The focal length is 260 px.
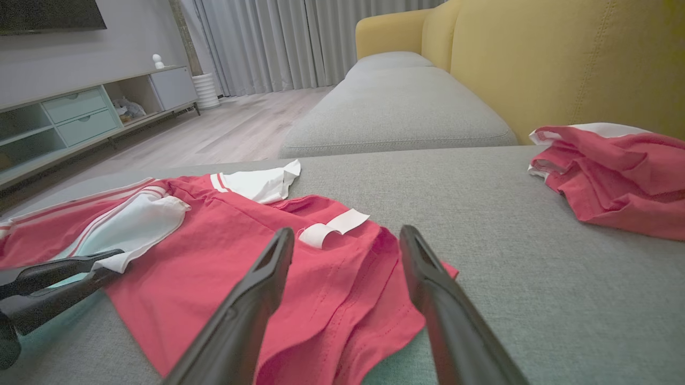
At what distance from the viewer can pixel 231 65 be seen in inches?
135.99

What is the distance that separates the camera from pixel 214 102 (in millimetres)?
3052

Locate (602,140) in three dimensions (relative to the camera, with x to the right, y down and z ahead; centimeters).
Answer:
(21.2, -5.9, 20.6)

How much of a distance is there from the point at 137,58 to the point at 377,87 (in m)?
2.745

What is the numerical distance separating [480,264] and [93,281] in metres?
0.297

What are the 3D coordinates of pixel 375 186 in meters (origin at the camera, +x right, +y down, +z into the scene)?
(0.037, -0.031, 0.298)

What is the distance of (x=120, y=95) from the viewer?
2.236m

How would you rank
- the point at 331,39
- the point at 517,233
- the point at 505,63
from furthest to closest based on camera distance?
the point at 331,39
the point at 505,63
the point at 517,233

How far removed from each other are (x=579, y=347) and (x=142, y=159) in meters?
2.254

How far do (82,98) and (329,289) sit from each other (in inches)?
95.62

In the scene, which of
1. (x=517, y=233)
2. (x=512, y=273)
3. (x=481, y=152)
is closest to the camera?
(x=512, y=273)

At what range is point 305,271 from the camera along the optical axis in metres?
0.174

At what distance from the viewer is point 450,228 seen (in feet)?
0.741

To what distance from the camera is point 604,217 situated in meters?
0.201

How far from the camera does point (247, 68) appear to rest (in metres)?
3.452

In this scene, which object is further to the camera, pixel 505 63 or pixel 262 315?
pixel 505 63

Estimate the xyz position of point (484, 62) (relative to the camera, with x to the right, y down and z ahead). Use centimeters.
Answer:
(46.6, -49.8, 85.2)

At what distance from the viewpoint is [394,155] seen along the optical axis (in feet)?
1.282

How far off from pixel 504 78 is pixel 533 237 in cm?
68.7

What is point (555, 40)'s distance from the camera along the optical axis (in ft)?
1.583

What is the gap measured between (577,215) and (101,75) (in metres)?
3.101

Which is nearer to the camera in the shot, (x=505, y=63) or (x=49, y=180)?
(x=505, y=63)

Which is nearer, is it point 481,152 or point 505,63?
point 481,152
